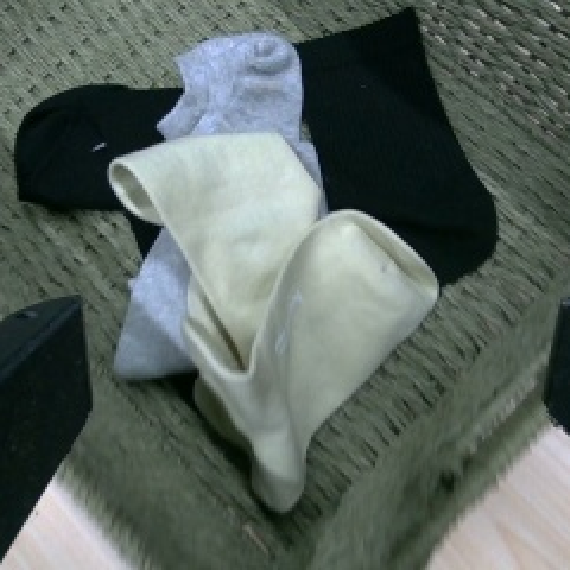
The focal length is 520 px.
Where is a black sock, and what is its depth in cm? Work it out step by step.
Position in the image: (397, 172)
Endpoints: (340, 33), (443, 280)
Size in pixels = √((443 - 340)² + (280 - 33)²) = 268 px
Physical size ≈ 14.6 cm
Depth = focal length · physical size / size in pixels = 520 · 14.6 / 268 = 28.3 cm
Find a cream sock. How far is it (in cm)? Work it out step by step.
Position in the image: (355, 290)
Endpoints: (218, 428), (365, 217)
Size in pixels = √((365 - 218)² + (428 - 217)²) = 257 px
Physical size ≈ 12.1 cm
Depth = focal length · physical size / size in pixels = 520 · 12.1 / 257 = 24.5 cm
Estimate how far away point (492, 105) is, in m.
0.279
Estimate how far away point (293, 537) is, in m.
0.243
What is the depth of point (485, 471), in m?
0.136
